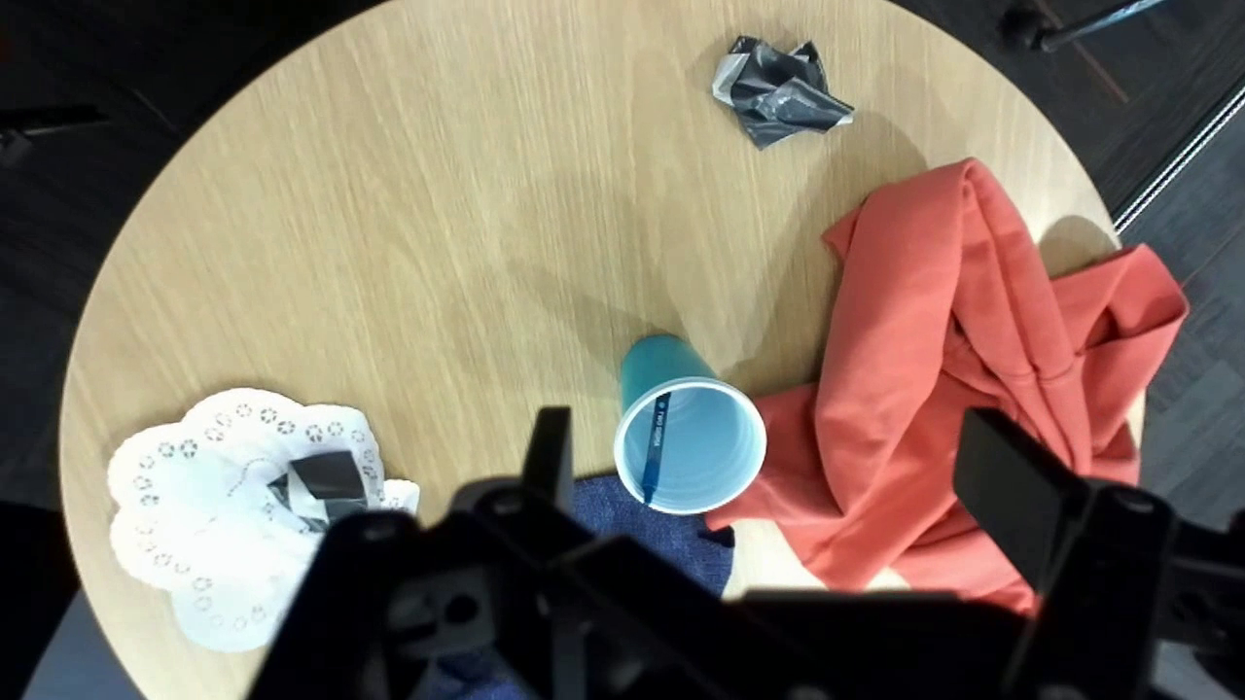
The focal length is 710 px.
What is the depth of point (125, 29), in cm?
106.3
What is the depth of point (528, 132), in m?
0.478
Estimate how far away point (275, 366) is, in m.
0.519
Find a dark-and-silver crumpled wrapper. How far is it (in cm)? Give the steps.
Pixel: (778, 92)
Opposite edges: (736, 115), (821, 63)
Apparent size = √((821 - 736)² + (115 - 63)²) = 100 px
Actual size ≈ 6.1 cm
Depth = focal length · actual size / apparent size = 710 · 6.1 / 100 = 43.3 cm
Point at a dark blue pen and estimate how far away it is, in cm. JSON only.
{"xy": [657, 448], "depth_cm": 47.1}
